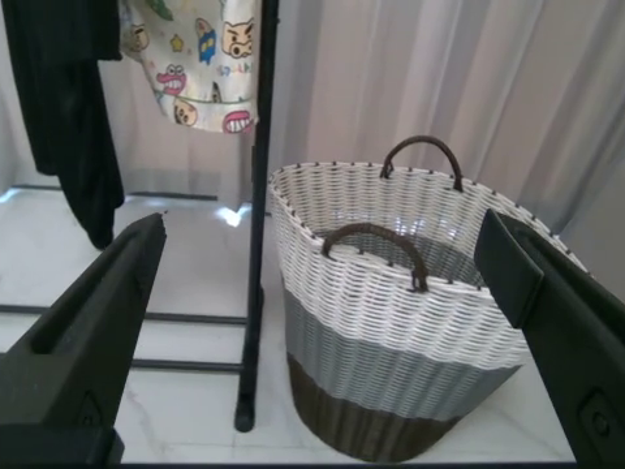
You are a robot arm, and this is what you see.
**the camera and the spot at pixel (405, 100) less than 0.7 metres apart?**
no

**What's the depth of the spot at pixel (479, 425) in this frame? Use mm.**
The camera is 878 millimetres from the spot at pixel (479, 425).

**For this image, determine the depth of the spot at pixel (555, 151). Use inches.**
About 58.7 inches from the camera.

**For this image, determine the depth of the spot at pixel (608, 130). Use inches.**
The spot at pixel (608, 130) sits about 57.0 inches away.

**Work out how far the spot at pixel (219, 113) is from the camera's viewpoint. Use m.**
The camera is 0.573 metres from the spot at pixel (219, 113).

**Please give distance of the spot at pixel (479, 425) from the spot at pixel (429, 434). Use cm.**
~20.2 centimetres

